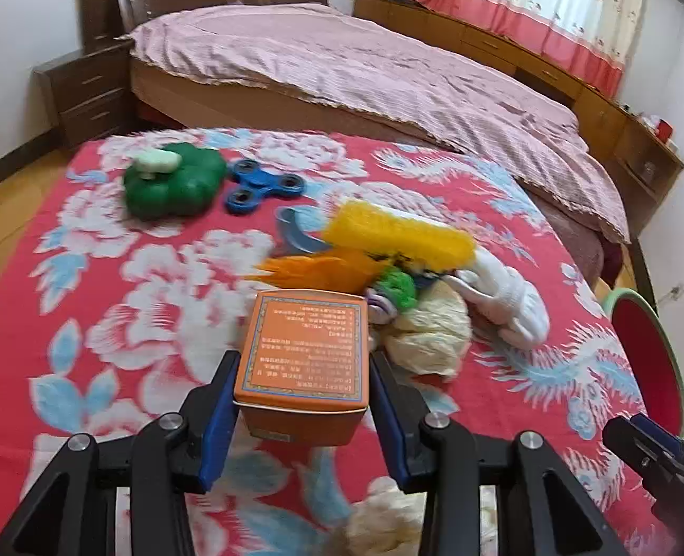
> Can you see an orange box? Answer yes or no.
Yes.
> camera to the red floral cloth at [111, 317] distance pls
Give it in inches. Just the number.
6.4
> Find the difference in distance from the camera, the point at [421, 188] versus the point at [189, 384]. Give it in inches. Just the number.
6.6
